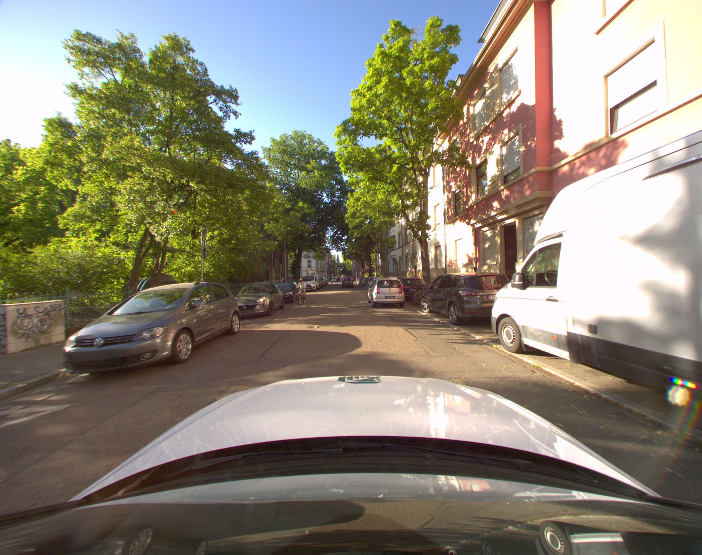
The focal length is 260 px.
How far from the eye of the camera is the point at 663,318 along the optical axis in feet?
8.73

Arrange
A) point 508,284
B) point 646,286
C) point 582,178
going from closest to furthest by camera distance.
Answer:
point 646,286, point 582,178, point 508,284

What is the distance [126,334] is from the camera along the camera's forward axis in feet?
14.5

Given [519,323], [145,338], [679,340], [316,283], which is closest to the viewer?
[679,340]

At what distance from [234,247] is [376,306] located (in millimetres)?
10670

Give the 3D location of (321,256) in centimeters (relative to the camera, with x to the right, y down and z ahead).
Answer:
(-863, -478, 6653)

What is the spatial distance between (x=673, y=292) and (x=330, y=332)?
20.7 ft

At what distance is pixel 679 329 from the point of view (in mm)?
2548

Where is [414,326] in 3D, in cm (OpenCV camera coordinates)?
(180, 154, 813)

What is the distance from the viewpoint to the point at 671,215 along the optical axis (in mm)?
2576

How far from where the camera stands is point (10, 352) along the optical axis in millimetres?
5652

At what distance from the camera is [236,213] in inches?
365

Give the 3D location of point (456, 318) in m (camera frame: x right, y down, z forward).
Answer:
(3.11, 1.29, 8.09)

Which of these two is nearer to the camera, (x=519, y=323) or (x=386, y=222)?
(x=519, y=323)

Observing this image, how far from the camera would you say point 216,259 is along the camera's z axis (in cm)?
1586

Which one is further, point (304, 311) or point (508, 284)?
point (304, 311)

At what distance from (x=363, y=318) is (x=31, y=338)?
336 inches

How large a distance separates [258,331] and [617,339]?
25.8ft

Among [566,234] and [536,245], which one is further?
[536,245]

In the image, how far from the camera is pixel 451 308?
8520 millimetres

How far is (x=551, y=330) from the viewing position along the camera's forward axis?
13.7 ft

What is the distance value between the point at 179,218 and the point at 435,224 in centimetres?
1740

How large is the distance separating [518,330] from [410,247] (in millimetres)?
23630
